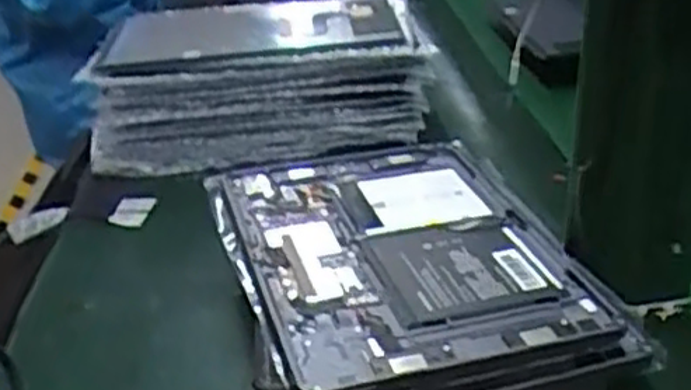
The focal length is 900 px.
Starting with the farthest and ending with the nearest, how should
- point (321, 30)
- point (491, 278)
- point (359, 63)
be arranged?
point (321, 30) > point (359, 63) > point (491, 278)

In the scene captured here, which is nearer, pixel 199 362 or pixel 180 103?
pixel 199 362

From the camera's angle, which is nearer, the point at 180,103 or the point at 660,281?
the point at 660,281

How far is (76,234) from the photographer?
2.260ft

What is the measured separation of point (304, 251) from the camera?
52.9 cm

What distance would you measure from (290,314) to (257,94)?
0.34 meters

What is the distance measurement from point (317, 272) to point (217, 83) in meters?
0.30

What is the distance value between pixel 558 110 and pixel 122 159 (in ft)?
1.27

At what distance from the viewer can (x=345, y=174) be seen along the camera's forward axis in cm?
63.6

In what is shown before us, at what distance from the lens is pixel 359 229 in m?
0.55

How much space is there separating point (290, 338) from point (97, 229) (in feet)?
0.97

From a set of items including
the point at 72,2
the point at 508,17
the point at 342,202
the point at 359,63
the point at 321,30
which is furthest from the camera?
the point at 72,2

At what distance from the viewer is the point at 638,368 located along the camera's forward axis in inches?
17.06

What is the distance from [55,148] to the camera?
5.142 ft

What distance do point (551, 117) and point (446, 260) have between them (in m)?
0.35

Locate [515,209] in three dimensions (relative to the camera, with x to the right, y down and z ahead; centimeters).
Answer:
(10.5, 0.9, 55.3)

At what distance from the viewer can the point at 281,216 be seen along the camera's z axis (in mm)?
572

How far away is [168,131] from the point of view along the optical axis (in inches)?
30.05

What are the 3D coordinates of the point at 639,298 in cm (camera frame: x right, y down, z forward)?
(16.5, 5.8, 49.1)

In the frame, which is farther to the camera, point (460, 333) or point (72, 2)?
point (72, 2)

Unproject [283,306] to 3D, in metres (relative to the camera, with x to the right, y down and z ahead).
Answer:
(-0.032, 0.058, 0.473)

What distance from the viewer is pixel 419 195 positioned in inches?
23.75

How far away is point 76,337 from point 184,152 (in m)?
0.26
